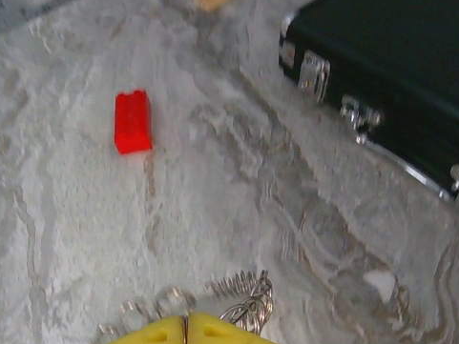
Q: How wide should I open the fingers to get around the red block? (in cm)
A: Around 3.3 cm
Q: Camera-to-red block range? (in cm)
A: Around 34.4 cm
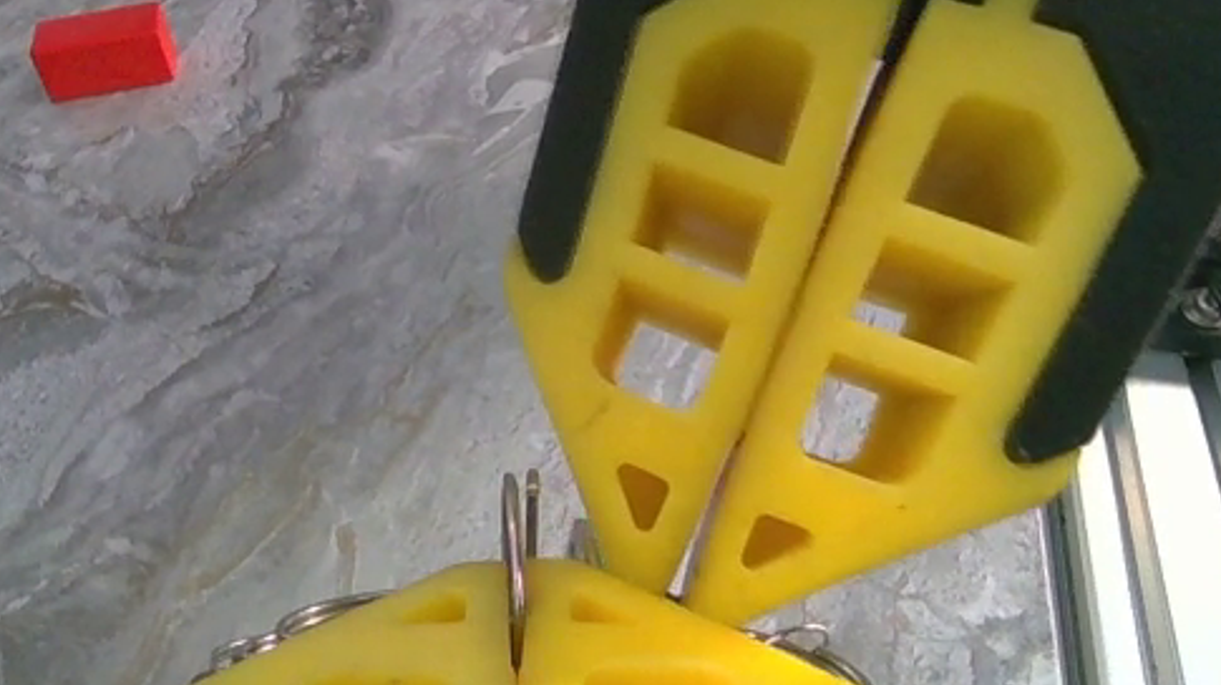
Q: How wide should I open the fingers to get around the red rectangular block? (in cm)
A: Around 3.8 cm
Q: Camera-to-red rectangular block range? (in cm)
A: Around 46.6 cm
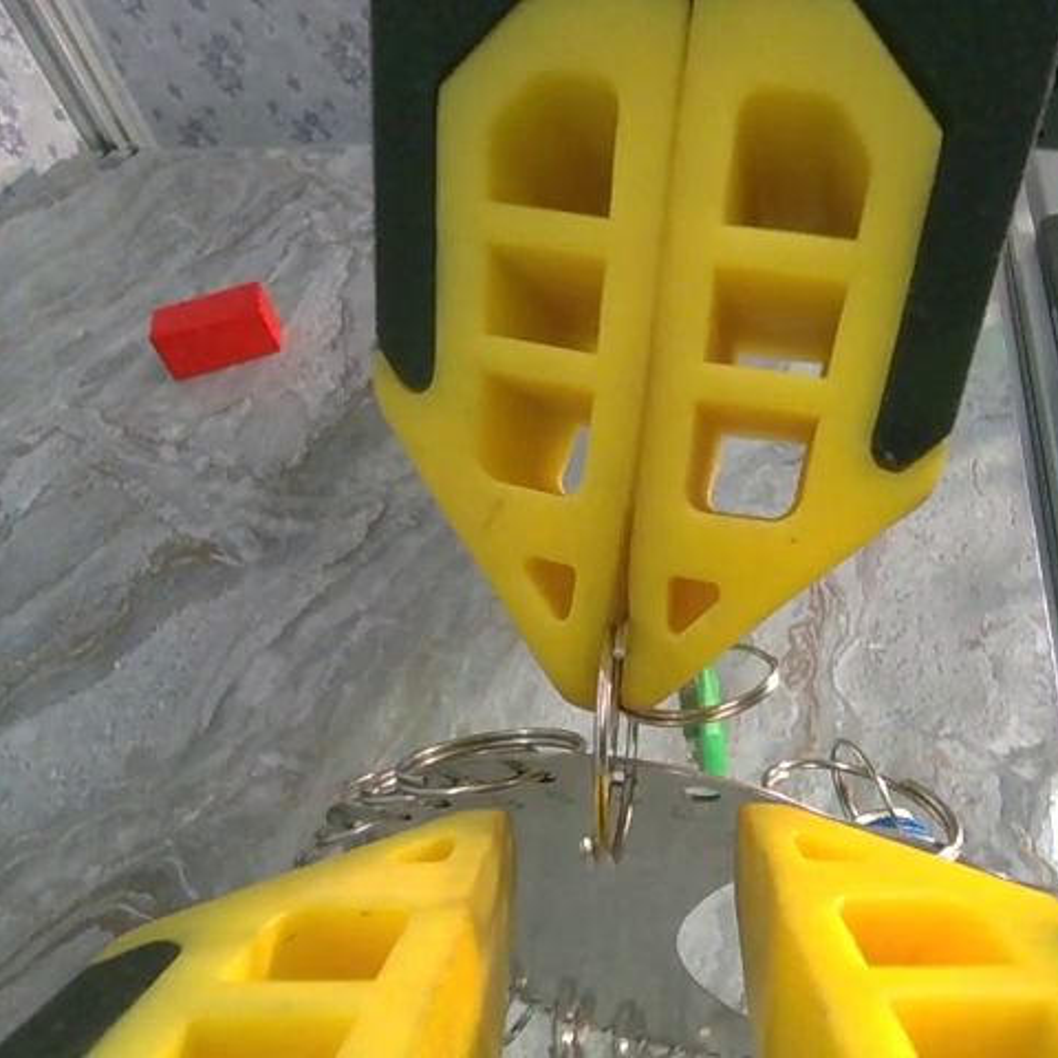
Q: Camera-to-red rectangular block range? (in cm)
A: Around 45.7 cm
